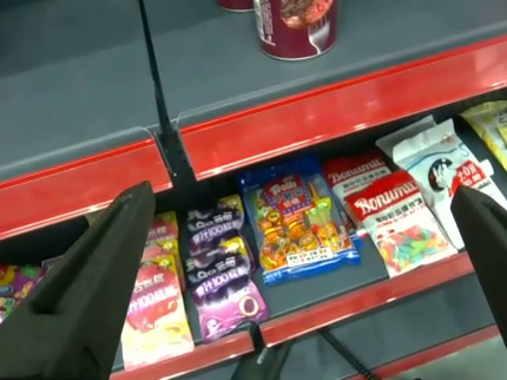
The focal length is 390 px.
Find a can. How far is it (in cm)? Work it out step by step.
Position in the image: (296, 18)
Opposite edges: (257, 27), (336, 27)
Size in the image = 336 − 257 = 79 px
True size ≈ 6.2 cm
Depth = focal length × true size ÷ size in the image = 390 × 6.2 ÷ 79 = 30.6 cm
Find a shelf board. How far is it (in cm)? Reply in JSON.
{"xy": [427, 50], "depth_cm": 29.4}
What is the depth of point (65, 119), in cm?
29.9
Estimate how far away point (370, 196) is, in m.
0.678
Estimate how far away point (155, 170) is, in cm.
28.2
